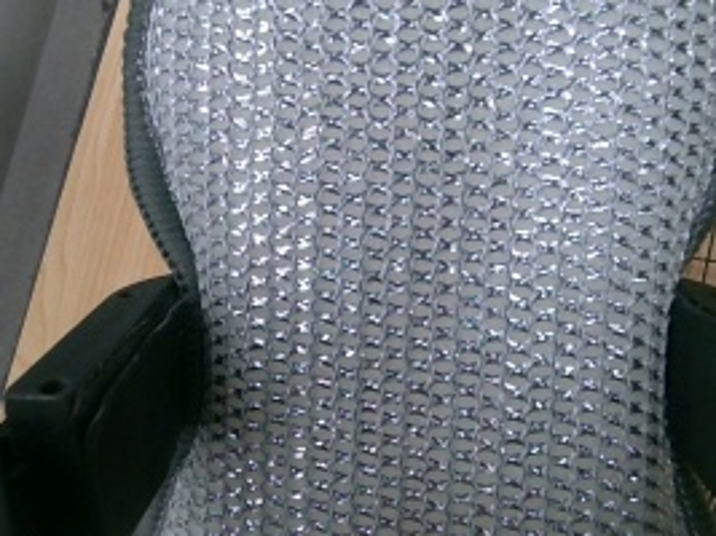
Tell me the distance between the point at [585, 127] and the point at [167, 408]. [millimetres]
69 mm.
distance from camera to the point at [167, 408]? [millimetres]
80 mm.
Estimate the real-world distance between the point at [79, 494] and the point at [97, 344]. [millimetres]
18 mm.
Is the separation between the point at [79, 494] and the camera under 38 mm? Answer yes or no.
No.
Which is farther from the spot the photo was taken from, the point at [9, 277] or the point at [524, 320]?
The point at [9, 277].
